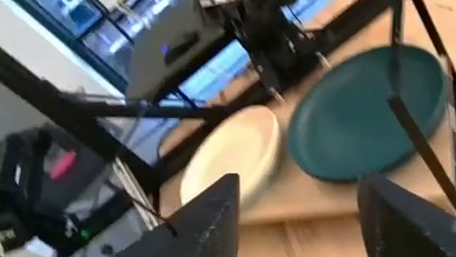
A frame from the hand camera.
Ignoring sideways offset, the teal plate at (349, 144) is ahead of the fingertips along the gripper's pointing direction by 30.9 centimeters.
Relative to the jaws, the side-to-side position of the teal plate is 8.7 centimeters to the right.
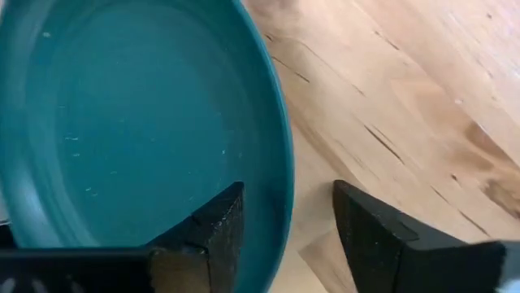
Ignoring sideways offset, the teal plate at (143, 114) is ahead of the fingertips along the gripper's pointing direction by 3.6 centimeters.
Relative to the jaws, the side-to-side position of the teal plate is 7.3 centimeters to the left.
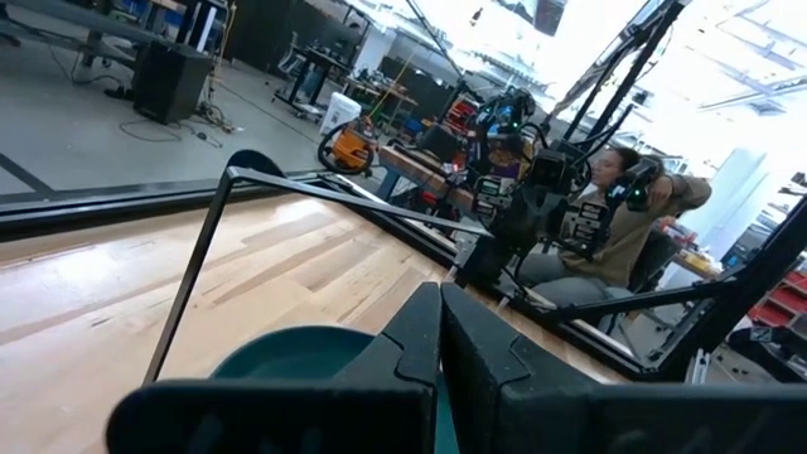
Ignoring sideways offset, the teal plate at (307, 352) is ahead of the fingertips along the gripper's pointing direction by 12.0 centimeters.
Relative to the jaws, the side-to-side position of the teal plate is 7.4 centimeters to the left.
